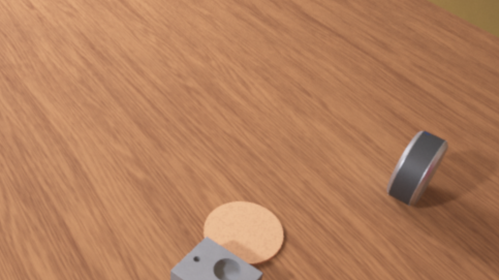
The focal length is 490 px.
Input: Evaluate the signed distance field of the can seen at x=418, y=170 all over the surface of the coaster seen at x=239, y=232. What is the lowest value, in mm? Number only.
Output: 132
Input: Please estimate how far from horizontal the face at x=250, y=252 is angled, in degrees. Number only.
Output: 0
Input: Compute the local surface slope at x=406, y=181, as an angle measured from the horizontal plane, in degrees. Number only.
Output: 77
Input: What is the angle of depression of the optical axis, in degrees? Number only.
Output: 40
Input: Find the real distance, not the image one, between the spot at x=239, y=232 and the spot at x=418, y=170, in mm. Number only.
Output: 205
